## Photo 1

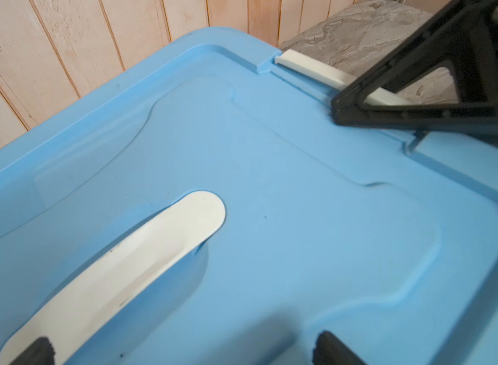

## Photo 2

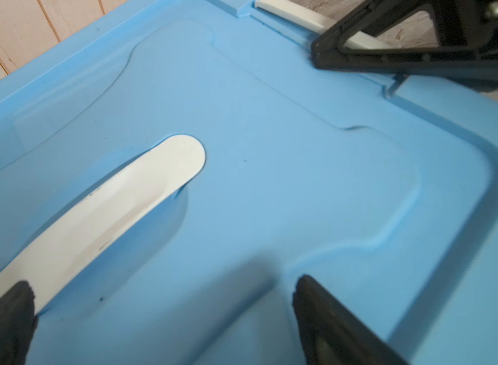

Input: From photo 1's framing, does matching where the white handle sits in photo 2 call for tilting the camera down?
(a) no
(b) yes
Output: (b) yes
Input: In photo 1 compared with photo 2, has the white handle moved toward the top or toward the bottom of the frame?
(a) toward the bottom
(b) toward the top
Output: (a) toward the bottom
